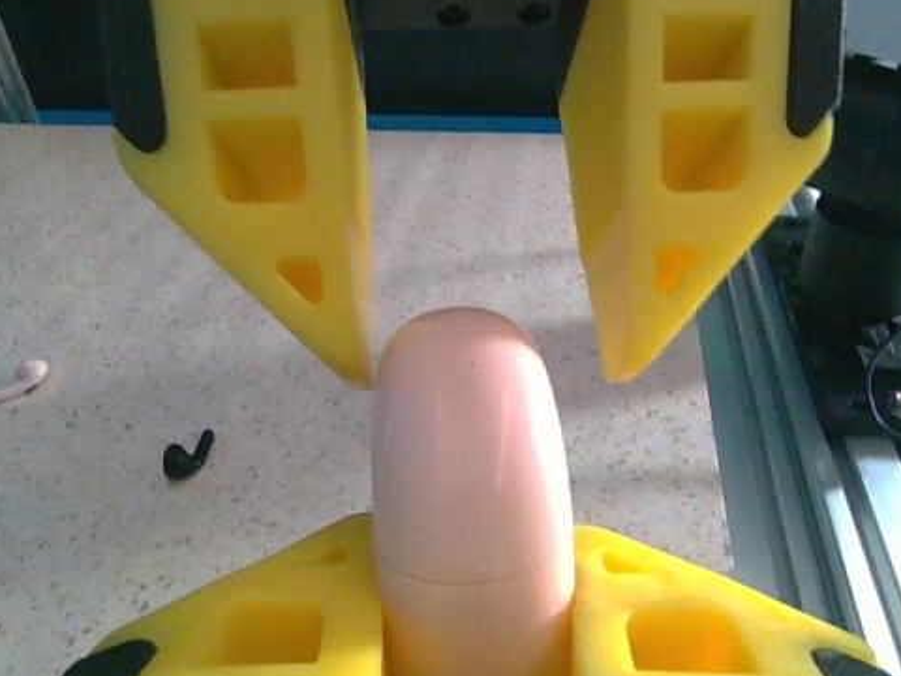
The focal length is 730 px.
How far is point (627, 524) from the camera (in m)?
0.306
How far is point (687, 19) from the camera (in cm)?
8.4
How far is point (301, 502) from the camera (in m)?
0.325
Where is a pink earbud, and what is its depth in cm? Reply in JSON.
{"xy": [19, 385], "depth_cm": 39.0}
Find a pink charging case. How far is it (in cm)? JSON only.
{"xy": [468, 451], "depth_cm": 6.7}
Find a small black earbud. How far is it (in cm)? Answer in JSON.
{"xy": [186, 455], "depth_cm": 33.8}
